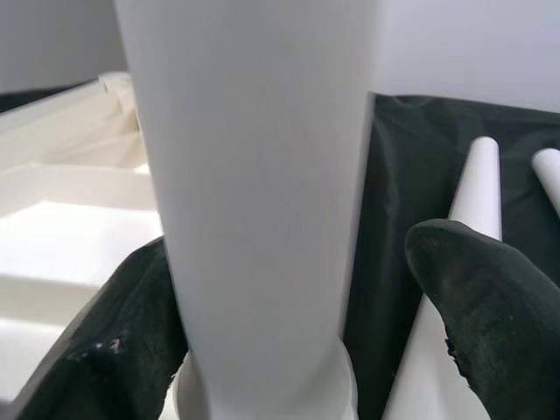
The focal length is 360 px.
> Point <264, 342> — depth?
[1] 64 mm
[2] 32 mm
[1]
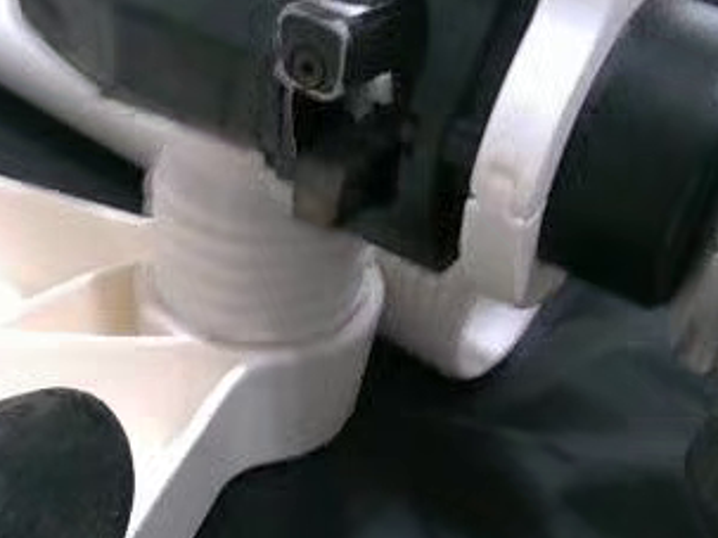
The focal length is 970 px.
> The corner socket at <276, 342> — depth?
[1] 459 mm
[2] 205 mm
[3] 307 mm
[2]
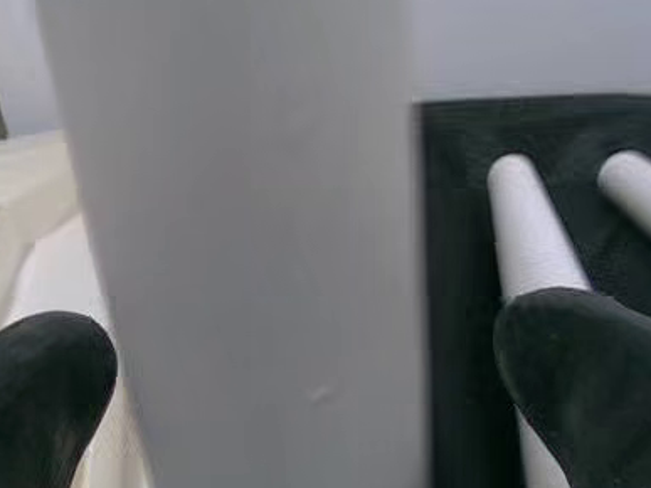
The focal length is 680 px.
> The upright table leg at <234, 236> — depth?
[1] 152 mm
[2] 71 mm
[2]
